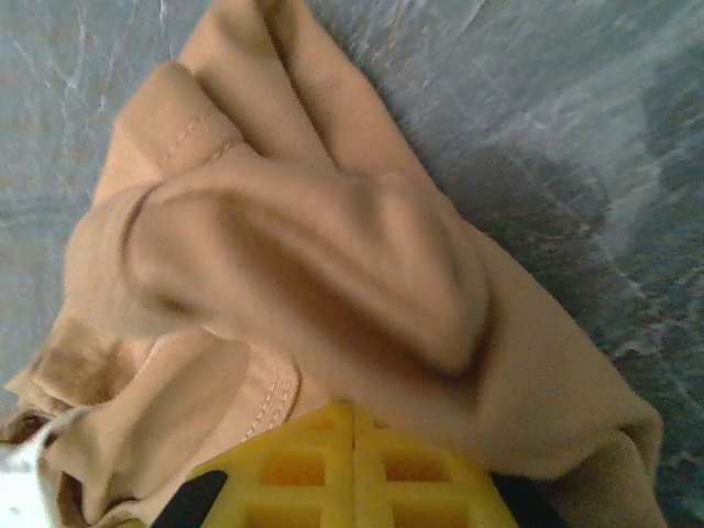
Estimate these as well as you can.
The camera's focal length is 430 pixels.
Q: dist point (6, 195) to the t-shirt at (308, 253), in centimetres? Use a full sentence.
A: From point (6, 195) to the t-shirt at (308, 253) it is 28.3 centimetres.
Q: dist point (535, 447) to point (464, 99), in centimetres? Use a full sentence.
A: From point (535, 447) to point (464, 99) it is 5.5 centimetres.
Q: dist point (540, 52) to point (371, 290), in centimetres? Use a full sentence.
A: From point (540, 52) to point (371, 290) it is 4.3 centimetres.
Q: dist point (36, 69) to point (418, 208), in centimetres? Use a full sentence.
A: From point (36, 69) to point (418, 208) it is 20.5 centimetres.
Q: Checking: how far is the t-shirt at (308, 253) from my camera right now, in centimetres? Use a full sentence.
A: The range from the camera to the t-shirt at (308, 253) is 6.8 centimetres.
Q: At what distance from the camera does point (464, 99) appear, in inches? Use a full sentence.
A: Measured from the camera, point (464, 99) is 2.8 inches away.
